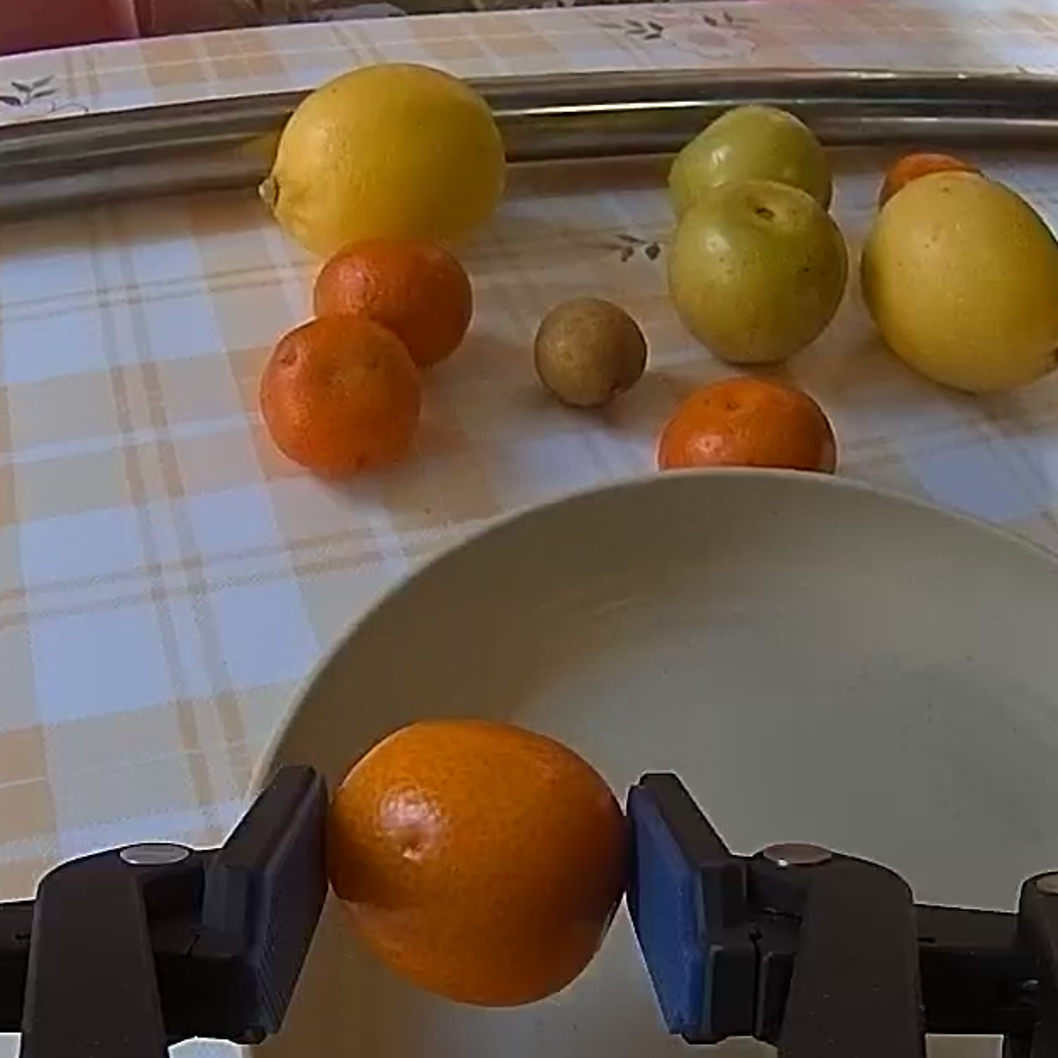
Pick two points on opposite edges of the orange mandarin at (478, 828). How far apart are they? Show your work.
True size ≈ 3.4 cm
Endpoints: (478, 720), (478, 1008)
Size in the image = 1008 − 720 = 288 px
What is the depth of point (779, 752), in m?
0.23
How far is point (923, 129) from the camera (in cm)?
41.7
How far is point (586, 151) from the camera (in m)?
0.39
